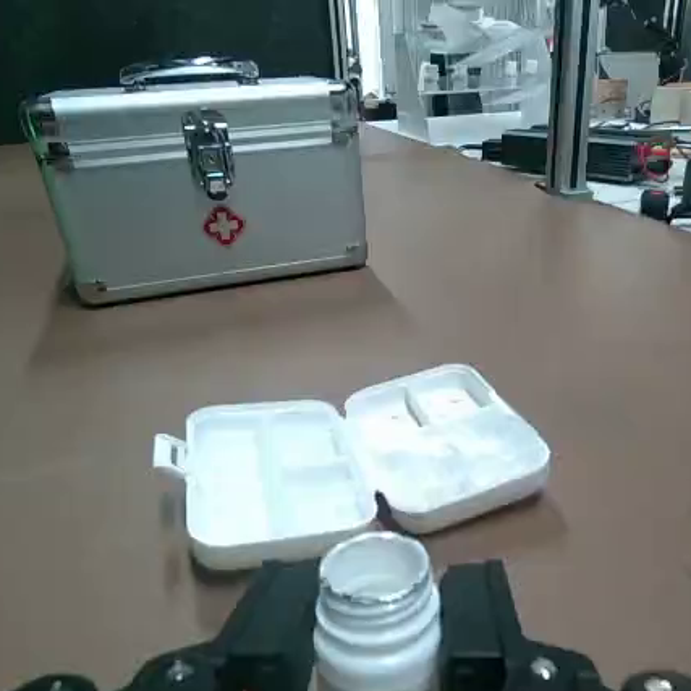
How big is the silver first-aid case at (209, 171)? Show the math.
Actual size: about 24.3 cm
Opposite edges: (48, 195), (359, 149)
Size in the image = sqrt((359 - 48)^2 + (195 - 149)^2) = 314 px
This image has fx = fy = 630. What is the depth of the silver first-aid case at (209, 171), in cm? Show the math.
Distance = focal length * actual size / size in the image = 630 * 24.3 / 314 = 48.8 cm
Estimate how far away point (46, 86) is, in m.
1.523
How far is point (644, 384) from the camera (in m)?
0.373
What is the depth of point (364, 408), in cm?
33.0
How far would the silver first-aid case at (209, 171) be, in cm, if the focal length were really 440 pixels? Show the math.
Distance = focal length * actual size / size in the image = 440 * 24.3 / 314 = 34.1 cm
